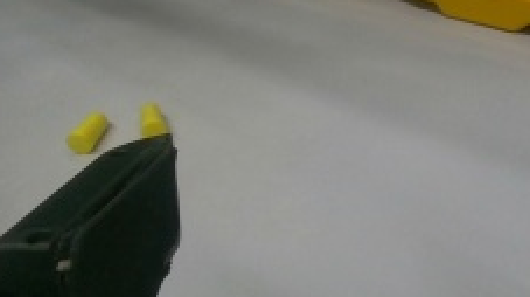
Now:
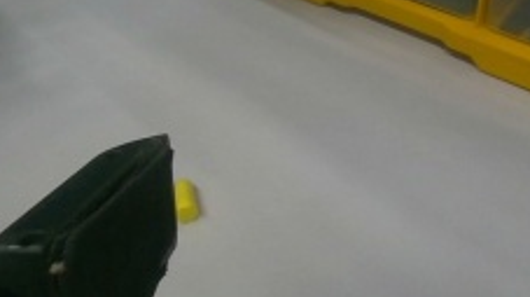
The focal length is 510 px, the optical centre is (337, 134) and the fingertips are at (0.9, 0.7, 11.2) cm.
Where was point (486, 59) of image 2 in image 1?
[451, 2]
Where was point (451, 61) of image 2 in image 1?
[417, 12]
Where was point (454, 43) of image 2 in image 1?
out of view
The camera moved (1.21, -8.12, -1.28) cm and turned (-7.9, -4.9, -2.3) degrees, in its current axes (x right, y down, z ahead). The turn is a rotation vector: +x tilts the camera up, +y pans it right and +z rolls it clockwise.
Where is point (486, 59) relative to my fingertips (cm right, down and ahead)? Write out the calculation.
In image 1: (451, 2)
Lens distortion: small
Without the rotation = (451, 2) rotated by (7.9, 4.9, 2.3) degrees = (512, -75)
Parallax in y = -75 - 59 = -134 px
Pixels from centre = -75 - 134 = -209 px
Depth = (focal length * move down - pixels from centre * move ahead) / parallax = (510 * (-8.12) - (-209) * (-1.28)) / (-134) = (-4141.2 - 267.52) / (-134) = -4408.72 / (-134) = 32.9 cm
Right of the camera = (x - centre x) * depth / focal length = (486 - 337) * 32.9 / 510 = 9.6 cm
Down from the camera = (y - centre y) * depth / focal length = (59 - 134) * 32.9 / 510 = -4.8 cm
Offset = (right, down, depth) - fingertips = (9.6, -4.8, 32.9) - (0.9, 0.7, 11.2) = (8.7, -5.5, 21.7) cm
Between the fingers? no
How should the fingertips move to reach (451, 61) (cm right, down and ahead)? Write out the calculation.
In image 1: (417, 12)
Lens distortion: small
Without the rotation = (417, 12) rotated by (7.9, 4.9, 2.3) degrees = (474, -64)
Parallax in y = -64 - 61 = -125 px
Pixels from centre = -64 - 134 = -198 px
Depth = (focal length * move down - pixels from centre * move ahead) / parallax = (510 * (-8.12) - (-198) * (-1.28)) / (-125) = (-4141.2 - 253.44) / (-125) = -4394.64 / (-125) = 35.2 cm
Right of the camera = (x - centre x) * depth / focal length = (451 - 337) * 35.2 / 510 = 7.9 cm
Down from the camera = (y - centre y) * depth / focal length = (61 - 134) * 35.2 / 510 = -5.0 cm
Offset = (right, down, depth) - fingertips = (7.9, -5.0, 35.2) - (0.9, 0.7, 11.2) = (7.0, -5.7, 24.0) cm
Between the fingers? no
